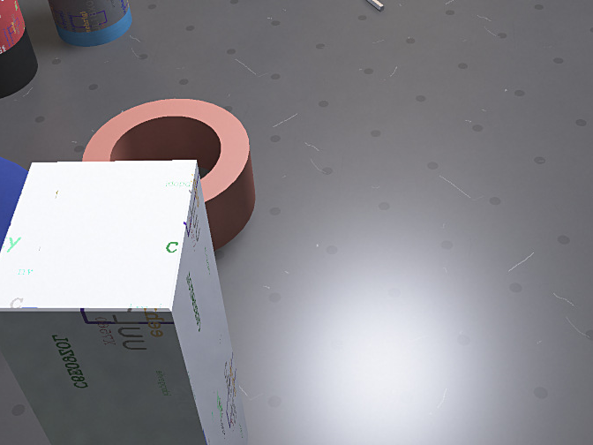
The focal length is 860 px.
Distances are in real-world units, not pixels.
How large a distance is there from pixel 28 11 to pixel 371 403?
514 mm

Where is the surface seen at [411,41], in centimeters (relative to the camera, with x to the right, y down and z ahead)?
(9.7, -15.2, 72.7)

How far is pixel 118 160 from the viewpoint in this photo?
0.597 meters

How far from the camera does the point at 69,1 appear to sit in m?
0.716

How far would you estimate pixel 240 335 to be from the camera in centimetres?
53.2

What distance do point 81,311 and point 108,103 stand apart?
0.439 metres

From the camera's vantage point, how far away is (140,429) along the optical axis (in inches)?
13.33

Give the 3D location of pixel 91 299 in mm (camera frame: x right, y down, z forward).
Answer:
(-68, 26, 284)

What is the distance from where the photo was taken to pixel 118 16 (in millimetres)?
745

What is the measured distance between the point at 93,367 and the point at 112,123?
0.325 meters

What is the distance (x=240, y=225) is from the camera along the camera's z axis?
1.928 feet

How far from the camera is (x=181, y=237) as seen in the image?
300 mm

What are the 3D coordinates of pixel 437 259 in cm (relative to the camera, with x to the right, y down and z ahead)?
(9.2, 2.4, 56.6)

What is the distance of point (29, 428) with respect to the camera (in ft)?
1.623

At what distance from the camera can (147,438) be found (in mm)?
344

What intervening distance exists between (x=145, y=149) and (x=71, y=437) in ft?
1.006

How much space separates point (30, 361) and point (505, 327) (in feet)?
1.031
